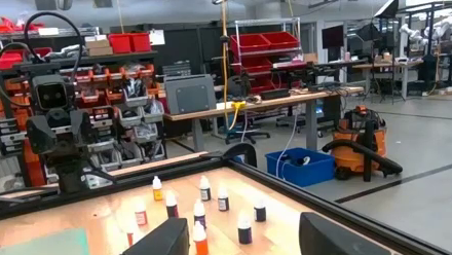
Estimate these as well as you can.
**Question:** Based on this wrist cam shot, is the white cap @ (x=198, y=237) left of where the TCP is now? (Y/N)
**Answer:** Y.

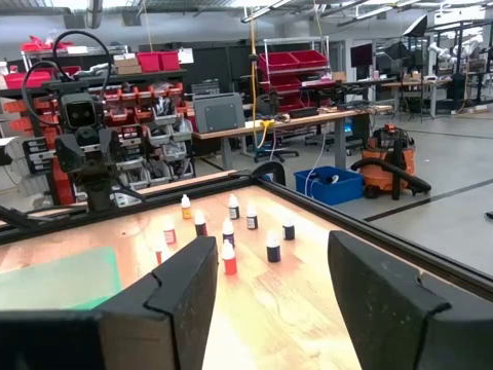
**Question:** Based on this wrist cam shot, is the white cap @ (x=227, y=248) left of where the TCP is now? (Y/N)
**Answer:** Y.

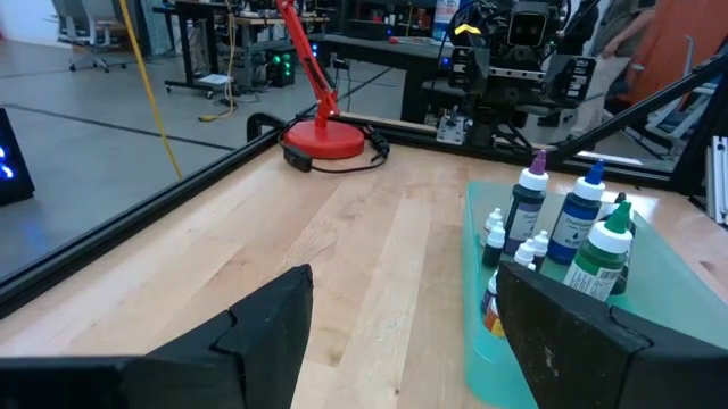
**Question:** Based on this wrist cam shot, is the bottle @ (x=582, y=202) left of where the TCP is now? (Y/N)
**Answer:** N.

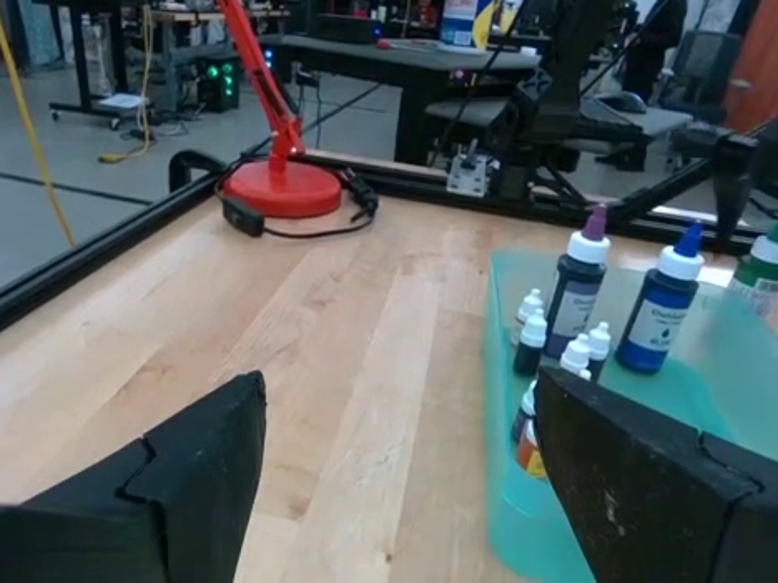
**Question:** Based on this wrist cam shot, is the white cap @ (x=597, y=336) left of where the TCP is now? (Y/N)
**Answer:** N.

